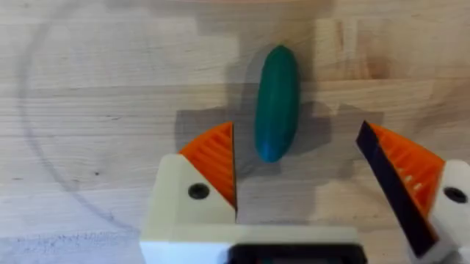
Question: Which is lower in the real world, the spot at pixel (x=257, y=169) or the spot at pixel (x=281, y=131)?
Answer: The spot at pixel (x=257, y=169).

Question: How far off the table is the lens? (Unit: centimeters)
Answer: About 20.6 centimeters.

